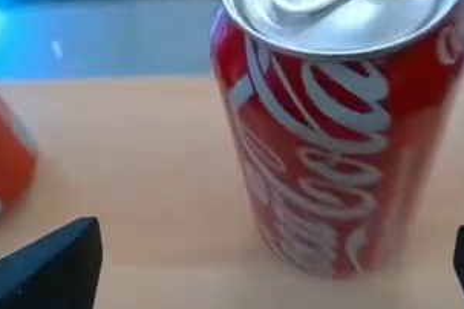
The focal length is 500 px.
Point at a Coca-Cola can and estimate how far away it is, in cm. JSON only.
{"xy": [346, 81], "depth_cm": 11.0}
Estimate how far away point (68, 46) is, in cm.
141.0
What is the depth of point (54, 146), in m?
0.254
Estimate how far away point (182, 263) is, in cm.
21.2
